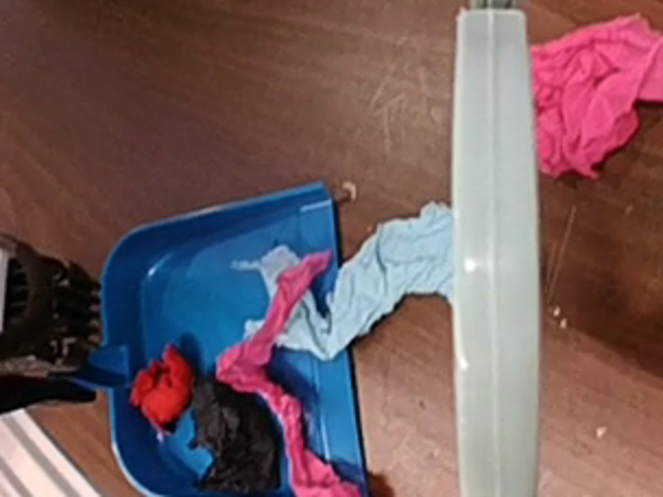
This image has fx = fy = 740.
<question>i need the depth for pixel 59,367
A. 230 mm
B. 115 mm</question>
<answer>A. 230 mm</answer>
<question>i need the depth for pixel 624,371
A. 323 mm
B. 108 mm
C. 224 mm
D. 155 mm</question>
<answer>C. 224 mm</answer>
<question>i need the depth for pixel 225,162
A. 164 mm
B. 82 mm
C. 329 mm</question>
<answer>C. 329 mm</answer>
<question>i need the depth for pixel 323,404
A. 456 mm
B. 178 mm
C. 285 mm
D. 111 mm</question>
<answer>C. 285 mm</answer>
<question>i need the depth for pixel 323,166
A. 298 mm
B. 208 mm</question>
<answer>A. 298 mm</answer>
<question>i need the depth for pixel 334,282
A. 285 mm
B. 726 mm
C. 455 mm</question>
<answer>A. 285 mm</answer>
